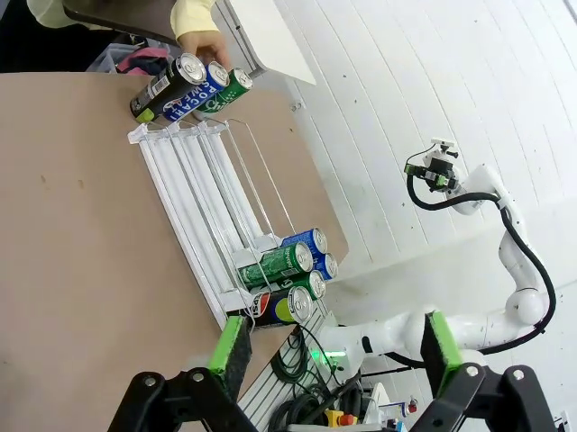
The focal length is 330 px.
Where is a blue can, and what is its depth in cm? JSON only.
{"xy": [325, 263], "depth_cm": 59.2}
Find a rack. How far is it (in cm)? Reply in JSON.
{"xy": [223, 238], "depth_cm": 57.3}
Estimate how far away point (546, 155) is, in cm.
143.8
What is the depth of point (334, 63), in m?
1.823
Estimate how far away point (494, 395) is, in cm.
7.7
